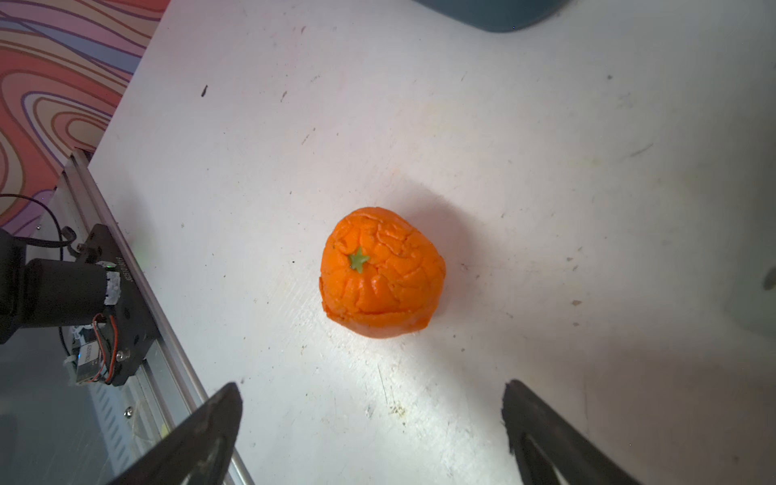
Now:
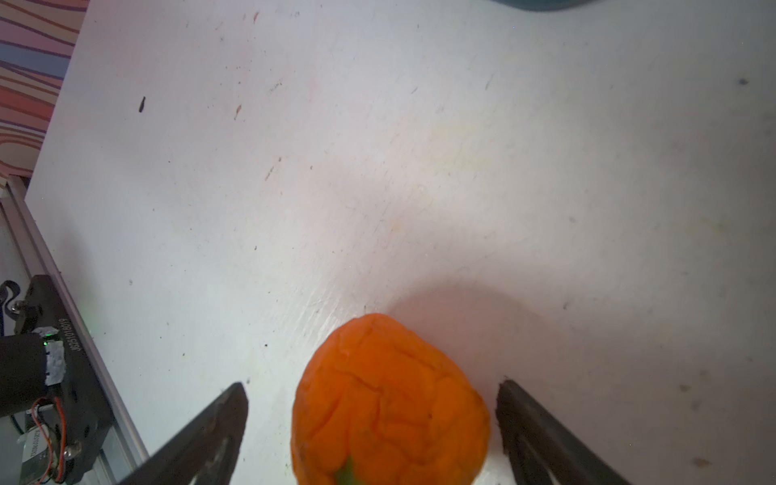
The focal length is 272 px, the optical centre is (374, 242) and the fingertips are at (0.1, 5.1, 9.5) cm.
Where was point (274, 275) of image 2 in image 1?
[304, 211]
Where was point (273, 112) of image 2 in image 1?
[311, 96]
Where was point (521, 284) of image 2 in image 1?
[476, 204]
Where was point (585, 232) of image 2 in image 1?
[517, 169]
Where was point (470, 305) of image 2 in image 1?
[442, 220]
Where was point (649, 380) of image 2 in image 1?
[549, 257]
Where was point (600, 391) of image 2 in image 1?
[520, 266]
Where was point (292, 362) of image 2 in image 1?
[313, 271]
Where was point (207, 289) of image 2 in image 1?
[248, 226]
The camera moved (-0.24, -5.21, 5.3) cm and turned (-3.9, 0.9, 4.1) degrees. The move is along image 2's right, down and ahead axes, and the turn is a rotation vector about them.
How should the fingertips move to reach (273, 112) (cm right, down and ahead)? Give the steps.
Same point in image 1: (311, 96)
Lens distortion: small, but non-square pixels can throw off triangulation
Estimated depth ≈ 17.4 cm
Right of the camera ≈ -6.4 cm
Down from the camera ≈ -7.8 cm
Offset = (right, down, depth) − fingertips = (-6.4, -7.8, 17.4) − (0.1, 5.1, 9.5) = (-6.5, -12.9, 7.9) cm
Between the fingers? no
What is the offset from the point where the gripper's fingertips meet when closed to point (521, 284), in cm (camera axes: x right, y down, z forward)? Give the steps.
Same point in image 1: (476, 204)
Lens distortion: small
With the camera's turn undone = (476, 204) rotated by (3.9, -0.9, -4.1) degrees = (469, 178)
Shift in y = 178 − 284 = -106 px
Pixels from centre = 178 − 242 = -64 px
Depth = (focal length × move down − pixels from centre × move ahead) ÷ shift = (272 × (-5.21) − (-64) × 5.3) ÷ (-106) = (-1417.12 − (-339.2)) ÷ (-106) = -1077.92 ÷ (-106) = 10.2 cm
Right of the camera = (x − centre x) × depth ÷ focal length = (521 − 374) × 10.2 ÷ 272 = 5.5 cm
Down from the camera = (y − centre y) × depth ÷ focal length = (284 − 242) × 10.2 ÷ 272 = 1.6 cm
Offset = (right, down, depth) − fingertips = (5.5, 1.6, 10.2) − (0.1, 5.1, 9.5) = (5.4, -3.5, 0.7) cm
Between the fingers? no
